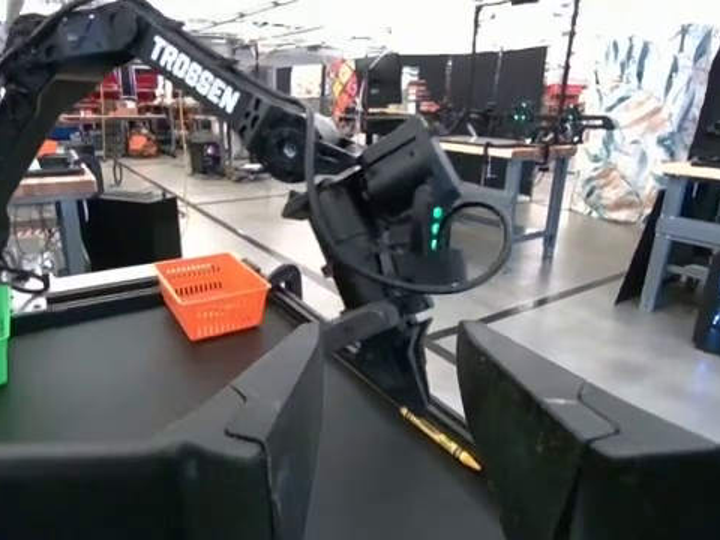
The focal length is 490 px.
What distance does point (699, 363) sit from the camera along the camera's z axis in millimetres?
2185

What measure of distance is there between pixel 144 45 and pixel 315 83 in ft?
15.789

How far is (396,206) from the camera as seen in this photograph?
1.402 ft

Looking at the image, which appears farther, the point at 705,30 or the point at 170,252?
the point at 705,30

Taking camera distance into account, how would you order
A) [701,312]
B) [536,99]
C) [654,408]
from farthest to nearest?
[536,99] > [701,312] > [654,408]

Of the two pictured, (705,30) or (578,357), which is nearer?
(578,357)

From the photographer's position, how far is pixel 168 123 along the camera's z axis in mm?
5291

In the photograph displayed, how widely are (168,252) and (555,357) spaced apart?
6.764 feet

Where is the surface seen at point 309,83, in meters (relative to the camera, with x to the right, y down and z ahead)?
(-0.523, -1.924, 4.940)

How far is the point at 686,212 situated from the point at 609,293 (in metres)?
0.603

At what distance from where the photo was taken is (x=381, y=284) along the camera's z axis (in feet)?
1.295

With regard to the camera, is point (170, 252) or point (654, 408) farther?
point (170, 252)

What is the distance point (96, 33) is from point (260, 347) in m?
0.364

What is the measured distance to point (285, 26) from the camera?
4.878 m

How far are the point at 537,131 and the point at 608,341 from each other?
1607 millimetres

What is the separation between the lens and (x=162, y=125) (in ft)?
17.295

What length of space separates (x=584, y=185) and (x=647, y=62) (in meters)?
1.058

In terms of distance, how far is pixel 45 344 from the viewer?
0.554 m

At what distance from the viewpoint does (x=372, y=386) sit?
1.601 feet

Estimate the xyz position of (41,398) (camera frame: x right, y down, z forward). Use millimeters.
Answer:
(-307, 123, 451)

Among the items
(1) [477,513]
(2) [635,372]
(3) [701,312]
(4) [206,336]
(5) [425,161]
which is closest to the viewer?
(1) [477,513]

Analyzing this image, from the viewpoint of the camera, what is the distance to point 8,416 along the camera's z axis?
0.425 meters

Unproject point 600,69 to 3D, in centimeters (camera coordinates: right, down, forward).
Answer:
(197.0, -164.3, 399.8)
